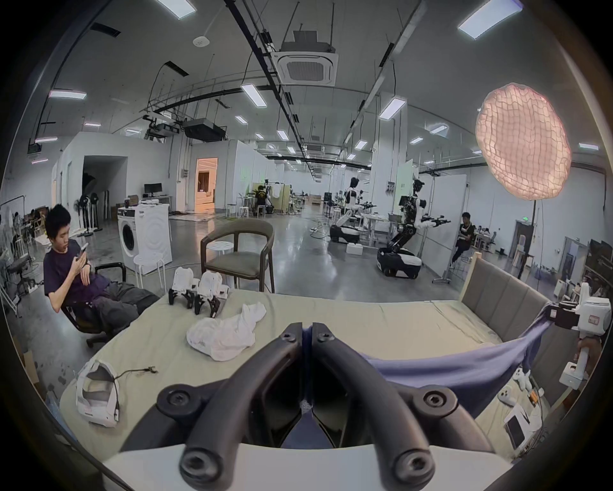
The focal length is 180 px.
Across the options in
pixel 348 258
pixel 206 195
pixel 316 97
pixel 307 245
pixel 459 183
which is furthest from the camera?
pixel 206 195

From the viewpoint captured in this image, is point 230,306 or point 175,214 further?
point 175,214

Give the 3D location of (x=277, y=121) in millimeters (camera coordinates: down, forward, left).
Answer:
(-5133, 6276, 1217)

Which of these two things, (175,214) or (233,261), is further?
(175,214)

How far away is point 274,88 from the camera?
317.6 centimetres

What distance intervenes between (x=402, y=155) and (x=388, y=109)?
7.544ft

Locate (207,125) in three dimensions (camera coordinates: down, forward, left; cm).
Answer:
(-415.1, 472.9, 343.0)

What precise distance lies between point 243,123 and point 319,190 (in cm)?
435.1

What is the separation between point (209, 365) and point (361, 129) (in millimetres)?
7793

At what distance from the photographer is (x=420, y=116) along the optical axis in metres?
4.762

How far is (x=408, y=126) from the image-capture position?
17.055 ft

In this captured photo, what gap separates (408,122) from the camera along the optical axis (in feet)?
16.614

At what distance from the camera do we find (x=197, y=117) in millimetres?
4912

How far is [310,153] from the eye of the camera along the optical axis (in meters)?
7.372

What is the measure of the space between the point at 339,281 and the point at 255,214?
202.83 inches

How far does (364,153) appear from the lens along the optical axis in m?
6.747

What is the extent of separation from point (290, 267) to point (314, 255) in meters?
0.698

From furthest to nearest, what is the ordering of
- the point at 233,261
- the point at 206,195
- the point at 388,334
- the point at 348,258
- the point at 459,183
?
1. the point at 206,195
2. the point at 348,258
3. the point at 459,183
4. the point at 233,261
5. the point at 388,334

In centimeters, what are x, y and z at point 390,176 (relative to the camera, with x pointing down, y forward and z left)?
(-231.3, 533.4, -279.8)

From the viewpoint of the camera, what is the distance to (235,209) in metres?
6.295

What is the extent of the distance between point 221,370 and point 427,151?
375.71 inches

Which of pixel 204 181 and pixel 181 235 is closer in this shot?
pixel 181 235

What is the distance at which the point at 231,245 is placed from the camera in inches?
73.75
